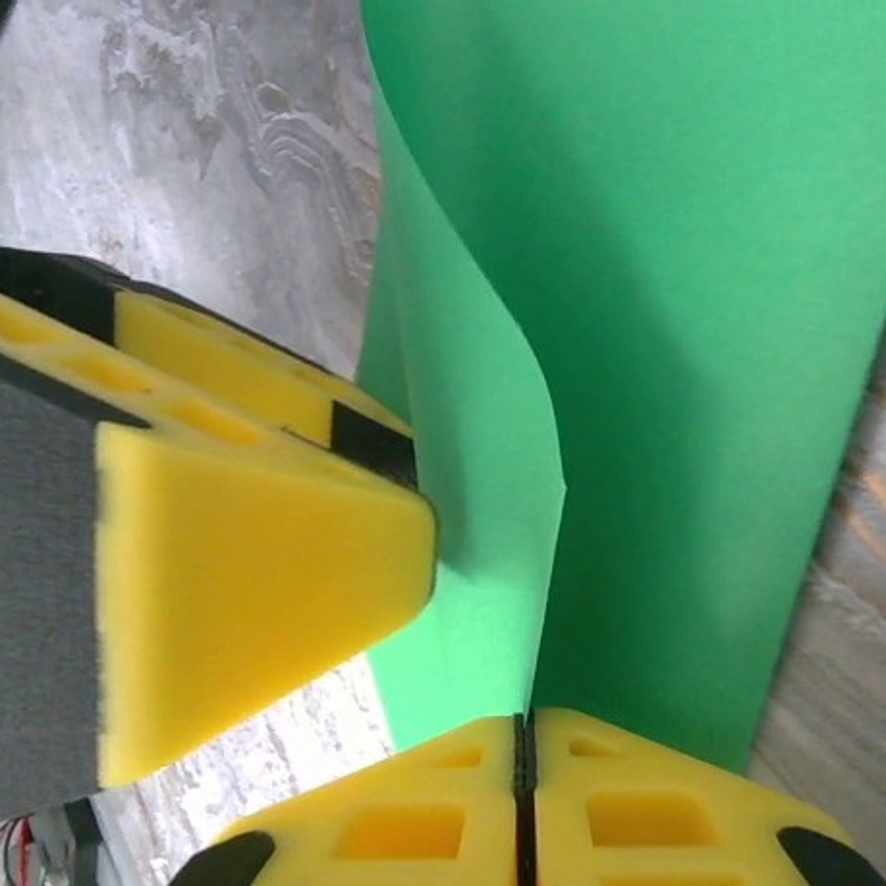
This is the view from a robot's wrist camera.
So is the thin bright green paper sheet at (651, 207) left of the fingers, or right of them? Right
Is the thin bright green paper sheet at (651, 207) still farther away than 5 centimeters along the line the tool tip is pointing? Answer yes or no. No
